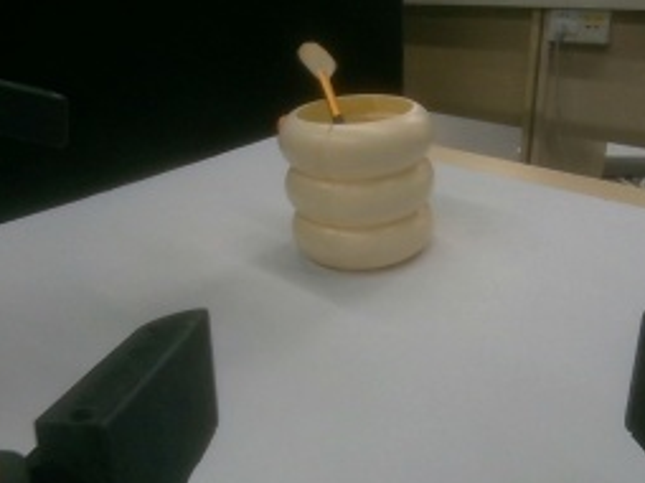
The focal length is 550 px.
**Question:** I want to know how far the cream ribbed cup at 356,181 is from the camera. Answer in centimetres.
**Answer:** Roughly 34.1 cm

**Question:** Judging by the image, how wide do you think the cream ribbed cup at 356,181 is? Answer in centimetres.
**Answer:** Roughly 9.7 cm

